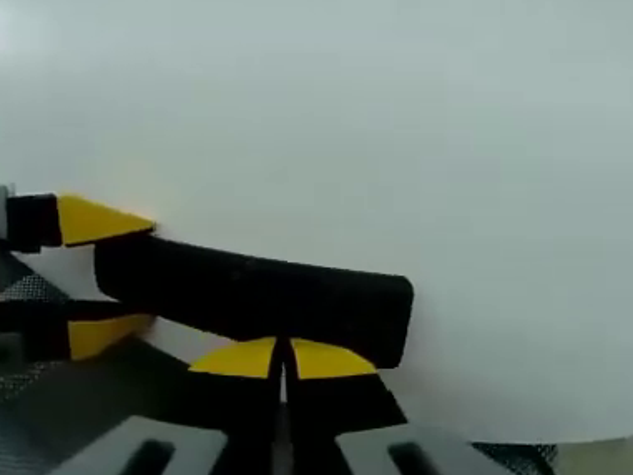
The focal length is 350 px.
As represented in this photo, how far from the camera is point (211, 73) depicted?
5.55 inches

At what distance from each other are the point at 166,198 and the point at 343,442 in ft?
0.437

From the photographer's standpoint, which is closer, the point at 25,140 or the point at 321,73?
the point at 321,73

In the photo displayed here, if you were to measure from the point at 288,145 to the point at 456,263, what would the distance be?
82 mm

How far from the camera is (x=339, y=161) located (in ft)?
0.438

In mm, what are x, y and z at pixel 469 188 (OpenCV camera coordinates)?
(58, -17, 124)

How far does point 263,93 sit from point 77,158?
12.4cm

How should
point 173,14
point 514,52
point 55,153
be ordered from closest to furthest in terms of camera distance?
point 514,52 < point 173,14 < point 55,153

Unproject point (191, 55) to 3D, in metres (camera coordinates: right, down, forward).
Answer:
(-0.059, -0.085, 0.142)

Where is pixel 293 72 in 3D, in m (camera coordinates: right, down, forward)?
(-0.009, -0.068, 0.133)

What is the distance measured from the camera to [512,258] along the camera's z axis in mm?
123

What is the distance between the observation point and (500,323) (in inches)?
4.99

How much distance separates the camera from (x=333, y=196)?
13.6 cm

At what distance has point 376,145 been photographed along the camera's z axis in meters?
0.130

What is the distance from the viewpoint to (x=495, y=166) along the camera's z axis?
0.394ft

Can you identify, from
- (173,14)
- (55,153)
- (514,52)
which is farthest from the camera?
(55,153)

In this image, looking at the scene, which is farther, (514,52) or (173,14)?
(173,14)

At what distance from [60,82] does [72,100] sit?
0.024m

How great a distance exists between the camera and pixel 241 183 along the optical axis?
0.144 meters

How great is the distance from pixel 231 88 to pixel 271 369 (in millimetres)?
115

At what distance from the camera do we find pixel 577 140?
0.361 feet

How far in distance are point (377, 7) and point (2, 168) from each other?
0.293 metres
